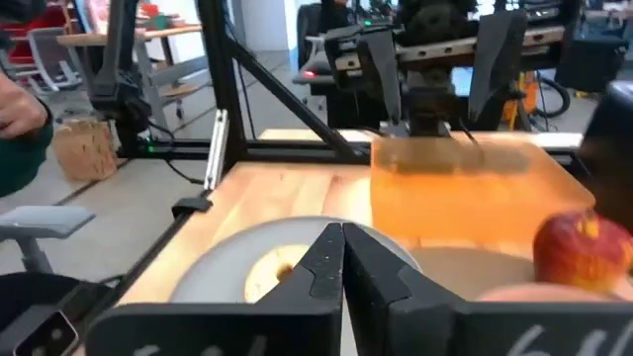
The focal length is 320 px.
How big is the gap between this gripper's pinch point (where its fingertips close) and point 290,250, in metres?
0.279

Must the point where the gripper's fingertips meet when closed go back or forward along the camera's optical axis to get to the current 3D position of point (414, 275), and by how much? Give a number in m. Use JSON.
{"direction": "back", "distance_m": 0.041}

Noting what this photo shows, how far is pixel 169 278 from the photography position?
0.376 meters

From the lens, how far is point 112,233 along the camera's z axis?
6.046 ft

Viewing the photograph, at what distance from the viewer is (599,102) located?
0.434 m

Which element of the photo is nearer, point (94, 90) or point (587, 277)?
point (587, 277)

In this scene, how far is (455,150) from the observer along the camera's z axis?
535 millimetres

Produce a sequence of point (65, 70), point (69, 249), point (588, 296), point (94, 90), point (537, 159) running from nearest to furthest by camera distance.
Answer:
point (588, 296) < point (537, 159) < point (94, 90) < point (69, 249) < point (65, 70)

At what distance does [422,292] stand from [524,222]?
0.391 m

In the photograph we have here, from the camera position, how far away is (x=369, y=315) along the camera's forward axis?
0.074 metres

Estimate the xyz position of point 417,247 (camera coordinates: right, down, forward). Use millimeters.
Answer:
(131, 85, 399)

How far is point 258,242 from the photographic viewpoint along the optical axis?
407mm

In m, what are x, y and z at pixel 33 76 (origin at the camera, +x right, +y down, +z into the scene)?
(-3.038, -1.119, 3.437)

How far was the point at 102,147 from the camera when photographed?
248.4 cm

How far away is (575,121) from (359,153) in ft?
10.780

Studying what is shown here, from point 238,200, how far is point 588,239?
0.439 m

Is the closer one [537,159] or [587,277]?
[587,277]

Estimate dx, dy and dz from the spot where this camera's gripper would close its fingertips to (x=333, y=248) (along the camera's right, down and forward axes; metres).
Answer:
(-0.005, -0.001, -0.026)

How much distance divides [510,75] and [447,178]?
32.5 cm

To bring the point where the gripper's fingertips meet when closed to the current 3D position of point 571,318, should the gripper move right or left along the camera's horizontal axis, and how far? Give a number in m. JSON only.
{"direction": "right", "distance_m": 0.018}

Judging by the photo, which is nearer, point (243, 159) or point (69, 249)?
point (243, 159)

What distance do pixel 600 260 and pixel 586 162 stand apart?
23.7 cm

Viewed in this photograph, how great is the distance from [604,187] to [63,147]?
299.7cm

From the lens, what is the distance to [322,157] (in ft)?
2.026

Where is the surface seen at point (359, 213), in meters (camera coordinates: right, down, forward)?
(0.068, 0.049, 0.473)

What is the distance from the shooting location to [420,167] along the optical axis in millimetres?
561

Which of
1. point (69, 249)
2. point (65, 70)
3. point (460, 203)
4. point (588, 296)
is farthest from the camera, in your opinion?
point (65, 70)
